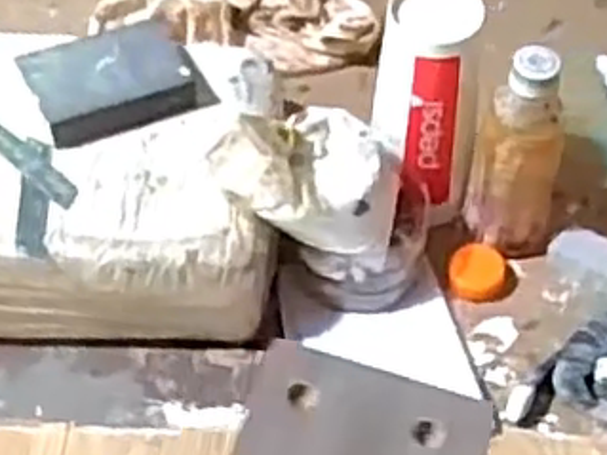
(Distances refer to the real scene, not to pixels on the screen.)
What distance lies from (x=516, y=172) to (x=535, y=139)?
0.03 metres

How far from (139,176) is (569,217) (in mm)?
335

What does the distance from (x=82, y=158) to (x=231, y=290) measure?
130 mm

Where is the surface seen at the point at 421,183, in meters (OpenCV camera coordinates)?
(0.081, -0.030, 0.775)

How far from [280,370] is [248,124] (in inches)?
7.32

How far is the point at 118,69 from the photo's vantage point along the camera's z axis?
30.14 inches

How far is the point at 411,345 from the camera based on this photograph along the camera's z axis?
2.528 feet

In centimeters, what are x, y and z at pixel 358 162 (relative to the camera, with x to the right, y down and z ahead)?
(3.6, -4.2, 73.2)

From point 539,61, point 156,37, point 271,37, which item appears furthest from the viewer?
point 271,37

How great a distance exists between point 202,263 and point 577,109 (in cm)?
37.5

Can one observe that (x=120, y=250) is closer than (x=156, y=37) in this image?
Yes

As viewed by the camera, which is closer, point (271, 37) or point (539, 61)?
point (539, 61)

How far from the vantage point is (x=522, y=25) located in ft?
3.34

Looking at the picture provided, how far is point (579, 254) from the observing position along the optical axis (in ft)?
2.62

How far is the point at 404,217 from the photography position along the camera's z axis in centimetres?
78.6

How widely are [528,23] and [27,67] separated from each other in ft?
1.52

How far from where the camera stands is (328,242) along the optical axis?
72.6 cm

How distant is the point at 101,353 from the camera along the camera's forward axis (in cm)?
77.4

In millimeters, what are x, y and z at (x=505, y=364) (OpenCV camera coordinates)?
(138, 94, 765)

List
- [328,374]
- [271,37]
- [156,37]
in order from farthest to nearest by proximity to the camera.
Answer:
[271,37]
[156,37]
[328,374]

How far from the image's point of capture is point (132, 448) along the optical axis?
723mm

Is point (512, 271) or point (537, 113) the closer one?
point (537, 113)

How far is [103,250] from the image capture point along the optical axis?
2.313ft
